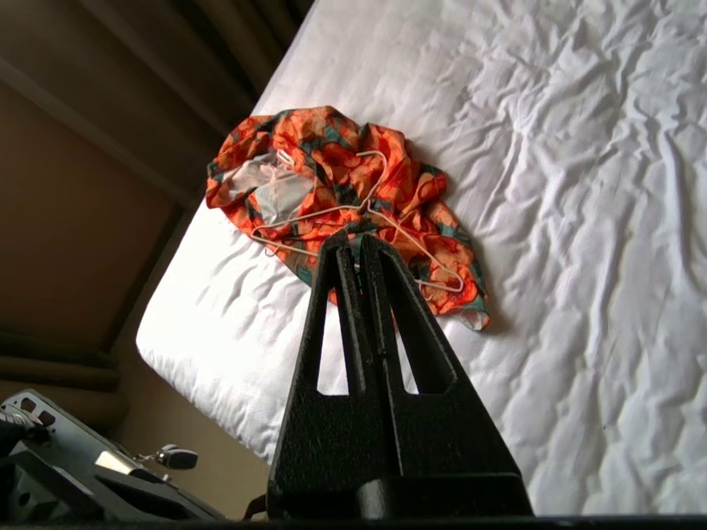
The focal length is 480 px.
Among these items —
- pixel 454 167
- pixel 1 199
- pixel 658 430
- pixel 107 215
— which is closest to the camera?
pixel 658 430

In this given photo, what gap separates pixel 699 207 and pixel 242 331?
28.94 inches

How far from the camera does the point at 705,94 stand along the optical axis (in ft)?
2.395

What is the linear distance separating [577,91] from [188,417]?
1.433 m

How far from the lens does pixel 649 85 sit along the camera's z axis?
0.766m

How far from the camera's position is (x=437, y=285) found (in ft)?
2.511

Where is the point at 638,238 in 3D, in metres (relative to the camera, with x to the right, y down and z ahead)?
(0.400, -0.038, 0.693)

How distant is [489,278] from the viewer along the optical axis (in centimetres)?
74.9

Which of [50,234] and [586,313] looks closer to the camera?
[586,313]

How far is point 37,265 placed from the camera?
1425mm

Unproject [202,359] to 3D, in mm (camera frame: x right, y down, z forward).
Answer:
(-289, 180, 885)

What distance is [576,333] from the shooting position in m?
0.681

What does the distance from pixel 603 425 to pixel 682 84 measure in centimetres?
52.4

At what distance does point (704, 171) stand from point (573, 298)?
0.829 ft

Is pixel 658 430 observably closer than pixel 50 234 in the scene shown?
Yes

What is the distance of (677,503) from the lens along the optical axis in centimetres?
57.4

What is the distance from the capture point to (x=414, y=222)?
0.805m

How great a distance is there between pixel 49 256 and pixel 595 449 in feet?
5.099

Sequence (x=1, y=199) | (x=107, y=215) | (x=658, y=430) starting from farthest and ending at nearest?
(x=107, y=215), (x=1, y=199), (x=658, y=430)

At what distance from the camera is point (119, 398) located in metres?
1.636

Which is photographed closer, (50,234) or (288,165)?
(288,165)

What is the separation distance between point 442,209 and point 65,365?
136.4cm

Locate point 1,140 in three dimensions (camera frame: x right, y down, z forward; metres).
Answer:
(-1.018, -0.362, 1.301)
